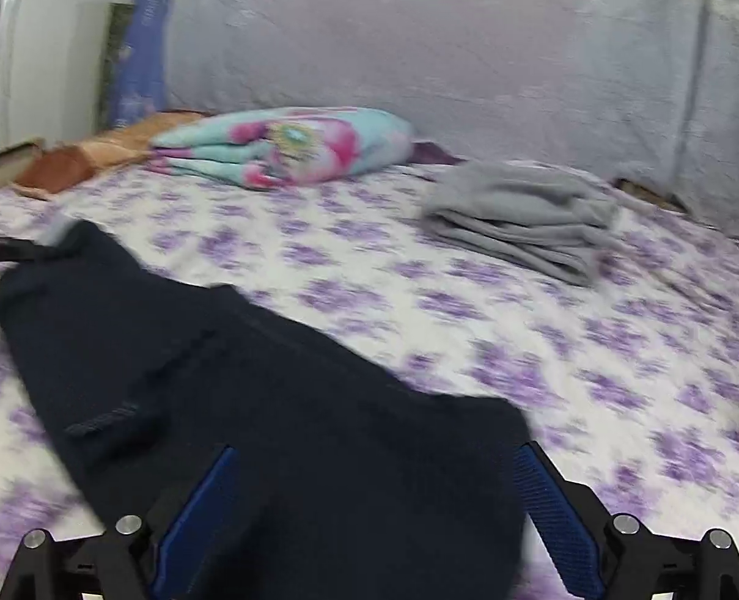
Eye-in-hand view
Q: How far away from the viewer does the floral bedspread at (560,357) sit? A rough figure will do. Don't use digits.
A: Two hundred seventy-nine millimetres
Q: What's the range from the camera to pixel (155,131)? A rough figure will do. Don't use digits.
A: Seven hundred ninety-three millimetres
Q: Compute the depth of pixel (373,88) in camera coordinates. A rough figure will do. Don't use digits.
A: Eight hundred thirty-six millimetres
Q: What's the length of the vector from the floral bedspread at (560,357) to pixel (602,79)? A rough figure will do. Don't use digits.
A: Six hundred fifty millimetres
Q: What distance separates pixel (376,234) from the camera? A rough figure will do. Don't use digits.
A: Four hundred sixty-one millimetres
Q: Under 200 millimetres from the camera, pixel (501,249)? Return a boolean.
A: False
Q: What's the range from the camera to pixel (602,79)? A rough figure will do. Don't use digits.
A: Five hundred fifty-six millimetres
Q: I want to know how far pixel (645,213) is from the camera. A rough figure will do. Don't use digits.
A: Five hundred sixty-six millimetres
